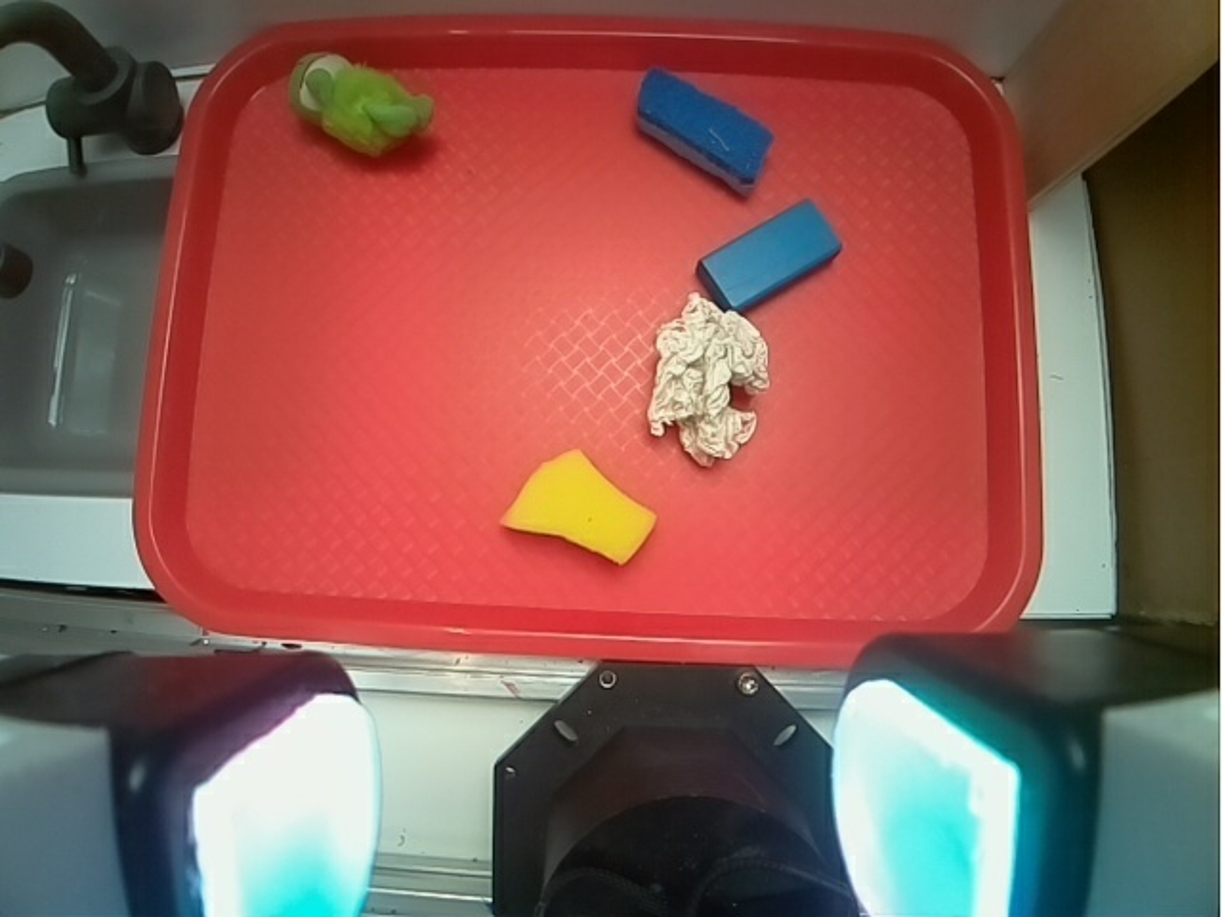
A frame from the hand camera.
(1) Calculate the distance from the blue block seen at (768, 255) to the blue-and-white sponge seen at (705, 128). Roughly is fine.
Solution: A straight line from the blue block seen at (768, 255) to the blue-and-white sponge seen at (705, 128) would be 0.07 metres long.
(2) Calculate the distance from the crumpled white paper wad seen at (707, 375) to the green animal seen at (358, 106). Roughly is fine.
Solution: A straight line from the crumpled white paper wad seen at (707, 375) to the green animal seen at (358, 106) would be 0.20 metres long.
(3) how long is the blue block seen at (768, 255)
Roughly is fine.
Solution: Physically, the blue block seen at (768, 255) is about 0.07 metres in length.
(4) Please check if the blue block seen at (768, 255)'s width goes beyond 0.062 metres.
Solution: no
